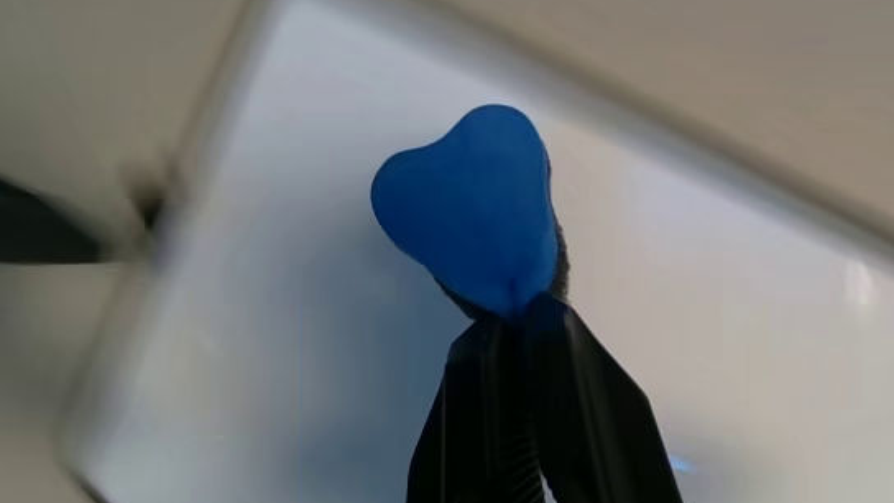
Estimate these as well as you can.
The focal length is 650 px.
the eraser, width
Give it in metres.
0.031 metres.
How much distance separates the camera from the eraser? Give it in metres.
0.128 metres.
